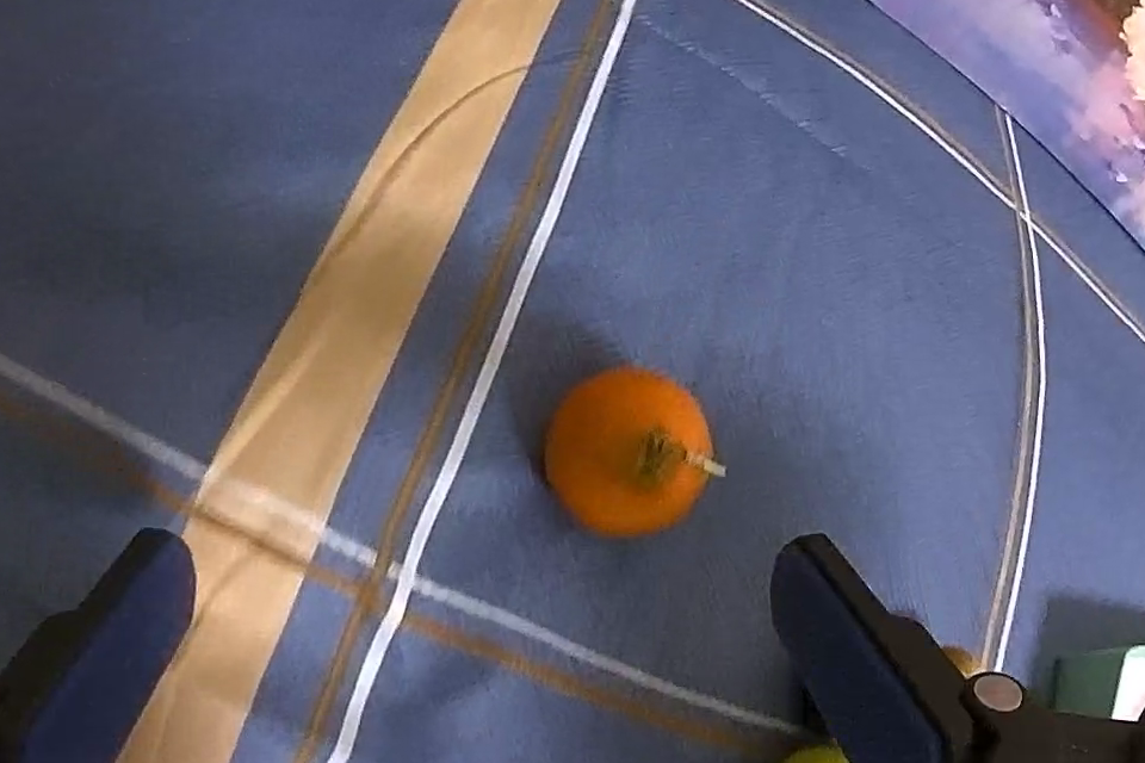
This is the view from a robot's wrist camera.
To drag the blue cloth at pixel (110, 106) toward the centre of the photo, which way should it be pulled, left or right?
a. left
b. right

b

Sliding the camera sideways to centre the blue cloth at pixel (110, 106), which way should it move, left or right?
a. left
b. right

a

